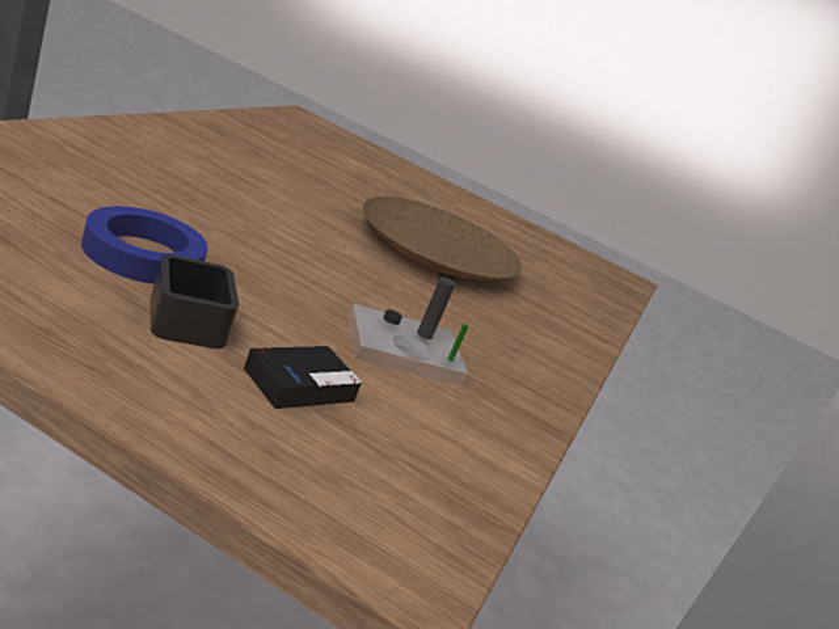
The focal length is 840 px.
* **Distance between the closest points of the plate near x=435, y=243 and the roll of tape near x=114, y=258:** 10 inches
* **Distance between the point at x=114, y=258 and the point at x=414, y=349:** 11 inches
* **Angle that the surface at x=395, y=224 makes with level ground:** 2 deg
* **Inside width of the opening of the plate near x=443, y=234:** 9 inches
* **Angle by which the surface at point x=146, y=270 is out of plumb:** 0 deg
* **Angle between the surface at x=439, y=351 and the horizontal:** 0 deg
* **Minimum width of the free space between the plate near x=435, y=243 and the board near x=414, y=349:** 6 inches
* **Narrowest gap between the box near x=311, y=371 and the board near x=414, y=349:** 2 inches
